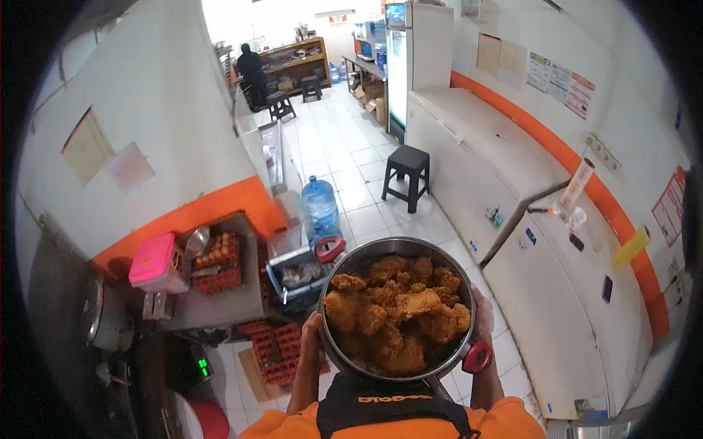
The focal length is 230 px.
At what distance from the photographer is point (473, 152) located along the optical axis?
4.252ft

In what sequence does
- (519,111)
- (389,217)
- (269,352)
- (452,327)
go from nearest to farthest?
(452,327) < (269,352) < (519,111) < (389,217)

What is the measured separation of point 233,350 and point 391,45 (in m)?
3.160

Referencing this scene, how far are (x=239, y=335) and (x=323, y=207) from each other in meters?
1.177

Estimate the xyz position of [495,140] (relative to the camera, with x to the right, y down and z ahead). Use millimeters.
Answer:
(972, -568, 1302)

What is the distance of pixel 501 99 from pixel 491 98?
0.417ft

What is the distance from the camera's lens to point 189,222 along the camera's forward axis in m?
0.962

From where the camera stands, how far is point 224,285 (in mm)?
999

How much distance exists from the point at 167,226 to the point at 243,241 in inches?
18.74

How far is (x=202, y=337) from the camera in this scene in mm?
1155

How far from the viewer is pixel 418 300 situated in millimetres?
433

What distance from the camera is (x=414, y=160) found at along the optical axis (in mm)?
1788

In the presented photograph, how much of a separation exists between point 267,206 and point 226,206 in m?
0.234

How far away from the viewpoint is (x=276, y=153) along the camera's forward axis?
4.554ft

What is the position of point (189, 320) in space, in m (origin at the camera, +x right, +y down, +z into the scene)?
(-1.099, 0.645, 1.035)

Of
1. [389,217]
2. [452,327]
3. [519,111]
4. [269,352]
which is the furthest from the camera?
[389,217]

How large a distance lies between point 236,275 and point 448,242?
1.591m

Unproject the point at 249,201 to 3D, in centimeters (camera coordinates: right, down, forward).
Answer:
(-57.1, -10.1, 107.7)

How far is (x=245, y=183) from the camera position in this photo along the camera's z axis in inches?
40.92

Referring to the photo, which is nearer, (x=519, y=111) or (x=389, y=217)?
(x=519, y=111)

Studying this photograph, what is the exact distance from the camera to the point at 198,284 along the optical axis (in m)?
0.989

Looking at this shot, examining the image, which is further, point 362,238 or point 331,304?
point 362,238

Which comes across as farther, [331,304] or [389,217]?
[389,217]
